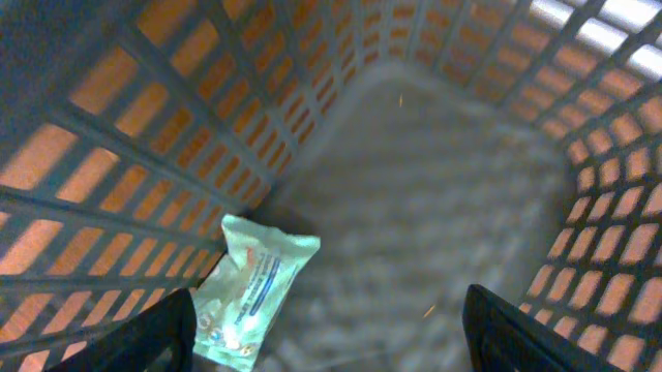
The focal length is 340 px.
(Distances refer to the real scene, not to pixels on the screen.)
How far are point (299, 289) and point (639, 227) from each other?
0.862ft

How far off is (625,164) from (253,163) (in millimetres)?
284

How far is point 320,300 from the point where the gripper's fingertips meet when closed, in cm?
23.2

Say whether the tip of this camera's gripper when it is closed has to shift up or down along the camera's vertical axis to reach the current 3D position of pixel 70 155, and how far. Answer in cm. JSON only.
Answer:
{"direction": "up", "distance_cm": 4.6}

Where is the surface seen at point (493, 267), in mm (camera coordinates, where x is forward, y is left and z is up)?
(314, -152, -75)

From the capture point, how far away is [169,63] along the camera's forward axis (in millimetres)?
148

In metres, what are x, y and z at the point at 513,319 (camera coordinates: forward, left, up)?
(0.074, -0.040, -0.029)

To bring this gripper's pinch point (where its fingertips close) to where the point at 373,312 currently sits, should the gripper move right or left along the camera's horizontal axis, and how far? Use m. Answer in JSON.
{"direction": "right", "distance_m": 0.040}

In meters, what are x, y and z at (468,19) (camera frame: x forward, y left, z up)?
(0.260, -0.106, 0.131)

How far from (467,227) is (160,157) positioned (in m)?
0.270

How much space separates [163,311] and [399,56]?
32.3 centimetres

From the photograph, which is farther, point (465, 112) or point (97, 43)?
point (465, 112)

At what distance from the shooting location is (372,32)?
0.298 m

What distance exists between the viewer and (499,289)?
1.021 feet

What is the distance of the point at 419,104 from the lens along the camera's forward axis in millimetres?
347

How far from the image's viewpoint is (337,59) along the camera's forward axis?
0.279 m

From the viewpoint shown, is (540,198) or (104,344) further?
(540,198)

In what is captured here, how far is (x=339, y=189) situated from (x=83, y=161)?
0.227 meters

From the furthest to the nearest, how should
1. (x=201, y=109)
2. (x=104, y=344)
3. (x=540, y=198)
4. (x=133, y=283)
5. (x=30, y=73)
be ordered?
(x=540, y=198) > (x=133, y=283) > (x=201, y=109) > (x=30, y=73) > (x=104, y=344)

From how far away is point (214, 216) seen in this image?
0.836ft

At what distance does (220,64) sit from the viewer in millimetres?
174

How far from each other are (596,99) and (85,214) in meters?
0.348

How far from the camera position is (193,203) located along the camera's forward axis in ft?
0.732

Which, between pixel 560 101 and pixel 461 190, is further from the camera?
pixel 461 190

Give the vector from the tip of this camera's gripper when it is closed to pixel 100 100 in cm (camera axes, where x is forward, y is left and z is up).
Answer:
(3.5, 9.0, 6.8)

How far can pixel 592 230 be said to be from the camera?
0.840 ft

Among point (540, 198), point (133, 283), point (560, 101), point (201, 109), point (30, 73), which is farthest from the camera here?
point (540, 198)
